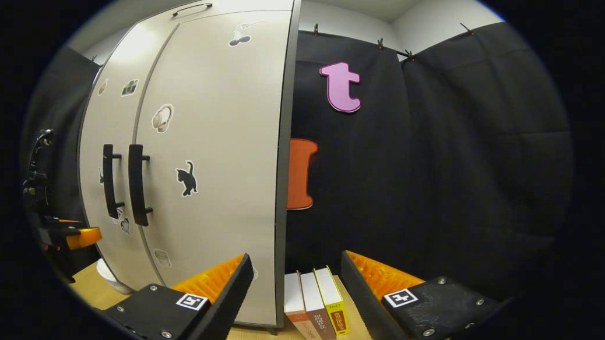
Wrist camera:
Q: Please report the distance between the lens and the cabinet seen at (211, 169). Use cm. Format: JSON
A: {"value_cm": 24.7}
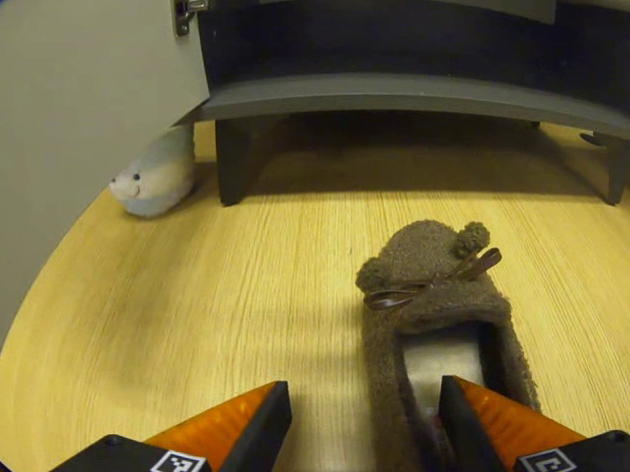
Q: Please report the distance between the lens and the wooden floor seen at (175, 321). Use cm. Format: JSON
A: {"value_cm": 25.0}
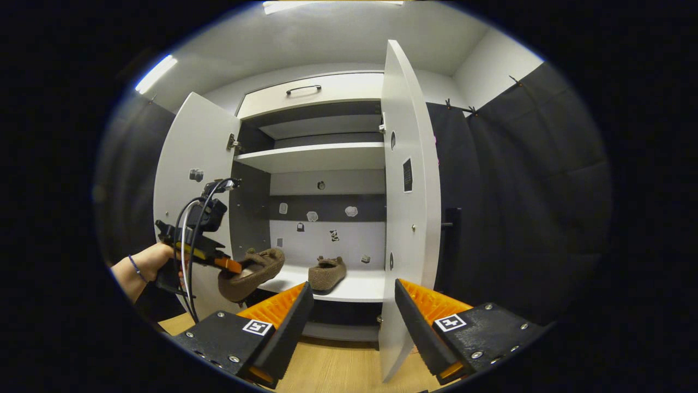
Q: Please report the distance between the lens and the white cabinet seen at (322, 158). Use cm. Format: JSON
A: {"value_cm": 57.4}
